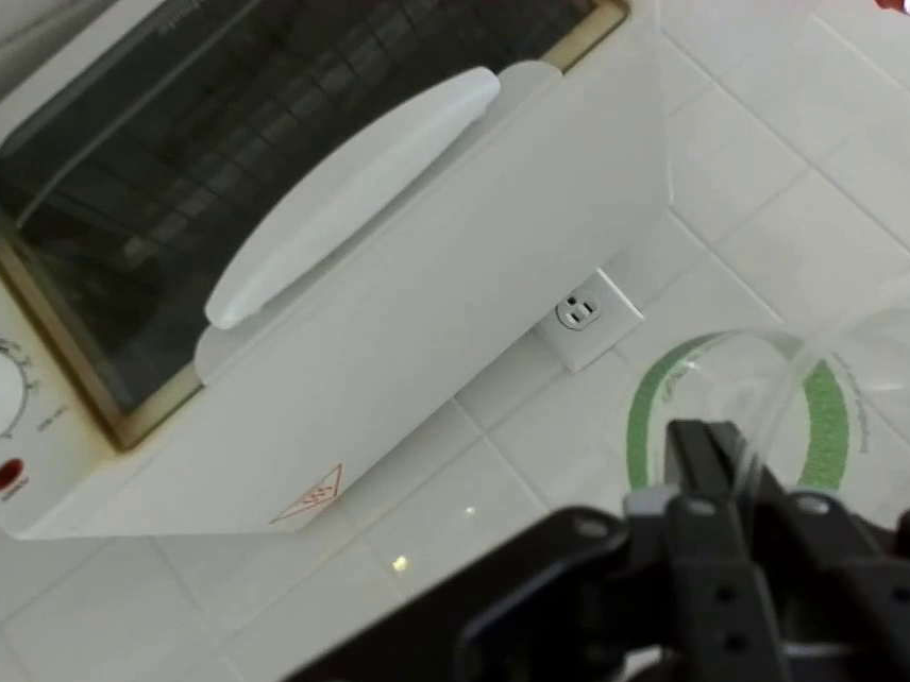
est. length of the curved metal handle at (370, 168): 14.5 cm.
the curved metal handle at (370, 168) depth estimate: 28.7 cm.
